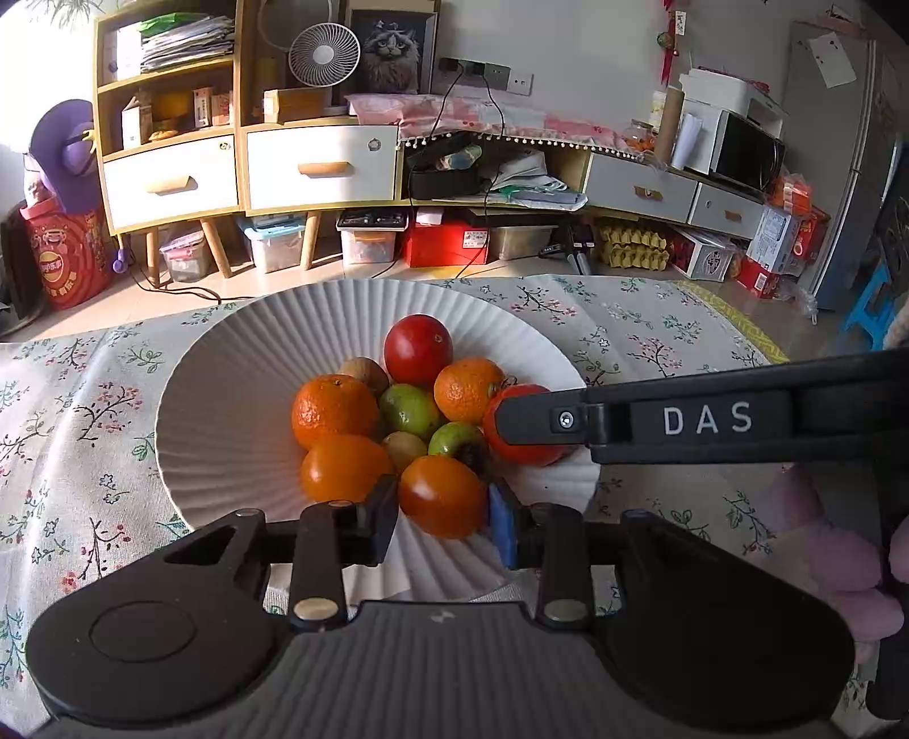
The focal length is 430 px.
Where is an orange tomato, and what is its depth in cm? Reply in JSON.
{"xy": [442, 496], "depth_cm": 13.6}
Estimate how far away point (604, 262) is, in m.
1.260
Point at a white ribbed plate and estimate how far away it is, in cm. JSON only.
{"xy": [228, 398], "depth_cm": 18.9}
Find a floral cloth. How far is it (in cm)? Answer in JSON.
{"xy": [86, 398], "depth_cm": 20.3}
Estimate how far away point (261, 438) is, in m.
0.186
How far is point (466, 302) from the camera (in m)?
0.260
